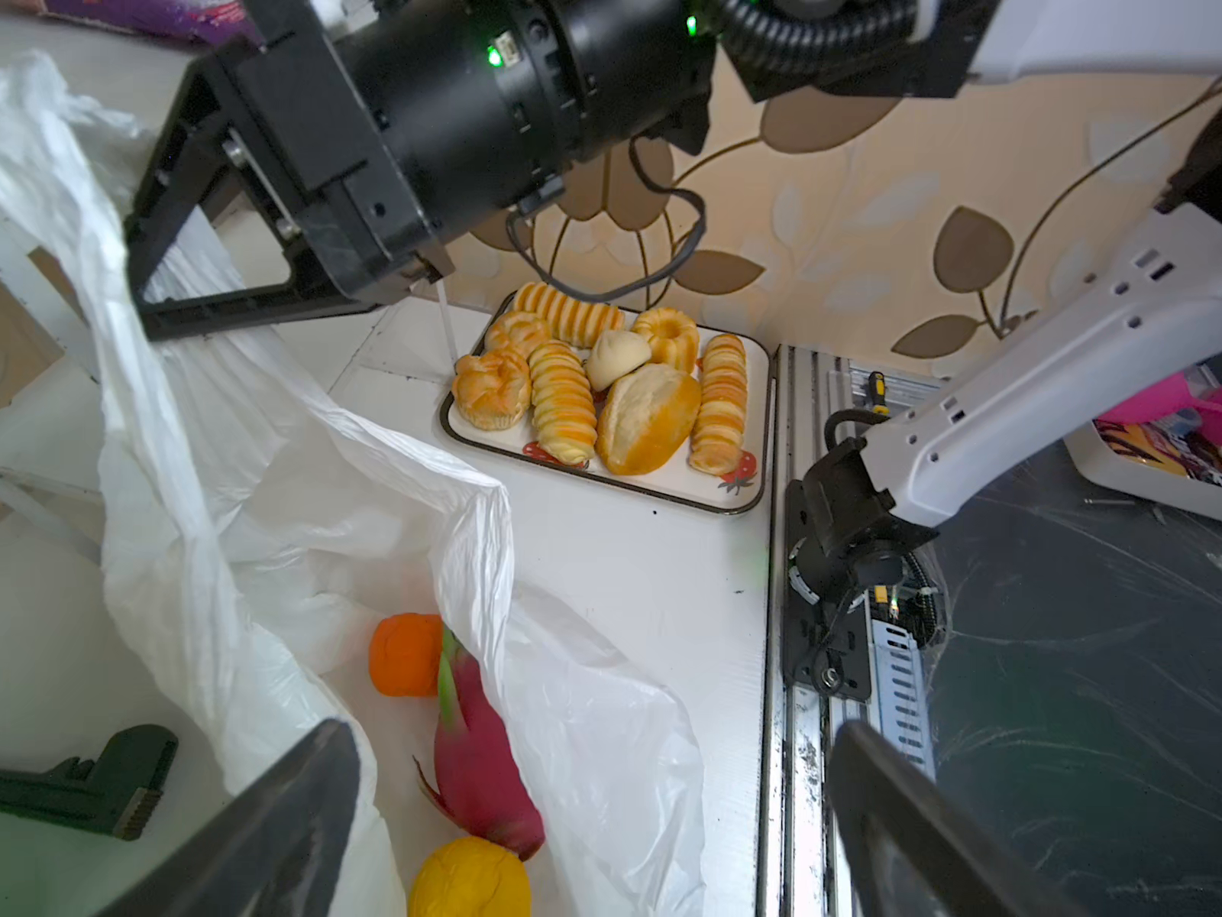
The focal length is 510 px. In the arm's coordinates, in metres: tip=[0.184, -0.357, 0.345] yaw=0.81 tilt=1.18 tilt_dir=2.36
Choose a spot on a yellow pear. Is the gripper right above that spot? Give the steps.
Yellow pear: pixel (472, 881)
Going straight down, the gripper lands at: (566, 886)
Gap right in the picture ≈ -0.051 m
Gap up in the picture ≈ -0.002 m
Picture right, in the arm's axes = (cos(yaw), sin(yaw)) = (cos(0.81), sin(0.81)) = (0.689, 0.724)
Picture up, in the arm's axes = (-sin(yaw), cos(yaw)) = (-0.724, 0.689)
Move = gap right · picture right + gap up · picture up = -0.051 · (0.689, 0.724) + (-0.002) · (-0.724, 0.689) = (-0.034, -0.038) m
Goal = tip + move = (0.184, -0.357) + (-0.034, -0.038) = (0.150, -0.395) m
Length of the move = √((-0.034)² + (-0.038)²) = 0.051 m
Lined up (within 0.02 m)? 0.051 ≥ 0.02, so no
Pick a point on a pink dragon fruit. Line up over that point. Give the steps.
Pink dragon fruit: pixel (480, 763)
Going straight down, the gripper lands at: (566, 886)
Gap right in the picture ≈ -0.055 m
Gap up in the picture ≈ 0.052 m
Picture right, in the arm's axes = (cos(yaw), sin(yaw)) = (cos(0.81), sin(0.81)) = (0.689, 0.724)
Picture up, in the arm's axes = (-sin(yaw), cos(yaw)) = (-0.724, 0.689)
Move = gap right · picture right + gap up · picture up = -0.055 · (0.689, 0.724) + 0.052 · (-0.724, 0.689) = (-0.076, -0.004) m
Goal = tip + move = (0.184, -0.357) + (-0.076, -0.004) = (0.108, -0.361) m
Length of the move = √((-0.076)² + (-0.004)²) = 0.076 m
Lined up to begin with (within 0.02 m)? 0.076 ≥ 0.02, so no
